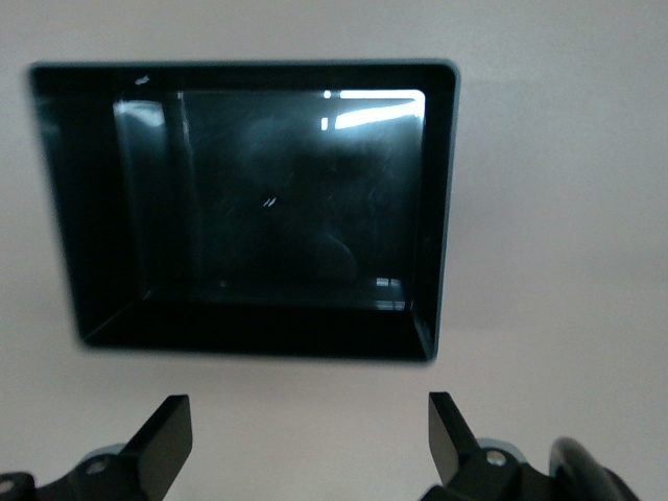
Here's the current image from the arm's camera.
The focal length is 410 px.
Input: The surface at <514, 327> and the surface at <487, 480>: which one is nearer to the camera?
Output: surface at <487, 480>
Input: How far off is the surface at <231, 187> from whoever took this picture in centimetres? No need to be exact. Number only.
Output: 42
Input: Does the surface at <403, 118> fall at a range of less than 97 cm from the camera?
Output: Yep.
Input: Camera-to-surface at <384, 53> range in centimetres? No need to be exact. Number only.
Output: 38
